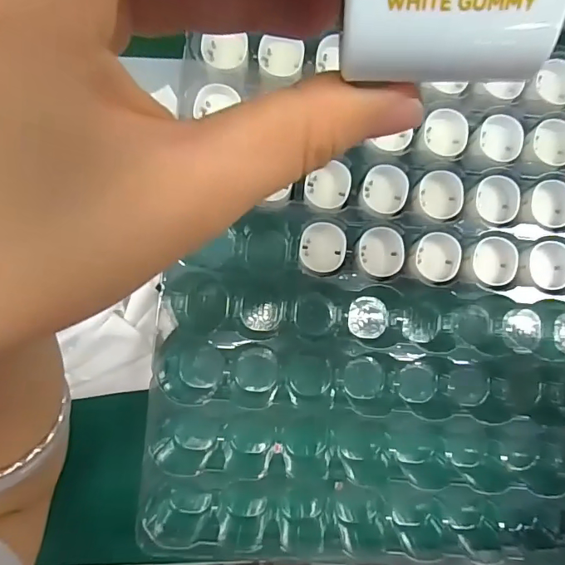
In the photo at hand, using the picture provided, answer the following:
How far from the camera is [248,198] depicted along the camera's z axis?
9.1 cm

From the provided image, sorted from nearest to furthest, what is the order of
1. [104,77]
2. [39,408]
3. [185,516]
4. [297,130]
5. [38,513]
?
[104,77] < [297,130] < [39,408] < [38,513] < [185,516]

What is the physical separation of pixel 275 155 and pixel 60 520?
0.963 feet

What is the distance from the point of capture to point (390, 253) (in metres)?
0.295

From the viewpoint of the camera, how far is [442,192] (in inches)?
11.71

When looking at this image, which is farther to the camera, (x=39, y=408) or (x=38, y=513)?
(x=38, y=513)

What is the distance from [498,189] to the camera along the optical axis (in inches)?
11.66

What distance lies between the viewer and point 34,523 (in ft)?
0.834

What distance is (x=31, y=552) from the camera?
0.253 metres

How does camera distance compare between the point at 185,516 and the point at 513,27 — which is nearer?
the point at 513,27

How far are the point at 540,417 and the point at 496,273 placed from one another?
0.102 metres

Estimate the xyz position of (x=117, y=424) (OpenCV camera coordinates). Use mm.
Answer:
(-107, 93, 313)

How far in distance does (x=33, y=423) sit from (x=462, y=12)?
7.73 inches

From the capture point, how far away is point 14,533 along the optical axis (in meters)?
0.240

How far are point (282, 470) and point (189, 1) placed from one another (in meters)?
0.280

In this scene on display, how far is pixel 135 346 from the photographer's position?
0.305 metres

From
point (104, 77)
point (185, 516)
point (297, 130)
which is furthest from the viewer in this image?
point (185, 516)

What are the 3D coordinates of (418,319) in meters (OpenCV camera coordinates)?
(0.097, 0.026, 0.322)

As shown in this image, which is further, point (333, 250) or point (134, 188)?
point (333, 250)

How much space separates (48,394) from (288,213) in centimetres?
18.4

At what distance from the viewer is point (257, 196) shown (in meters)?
0.093

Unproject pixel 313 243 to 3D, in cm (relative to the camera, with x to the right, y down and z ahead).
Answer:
(2.0, -2.5, 29.6)

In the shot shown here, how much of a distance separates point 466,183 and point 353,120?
22.9 cm
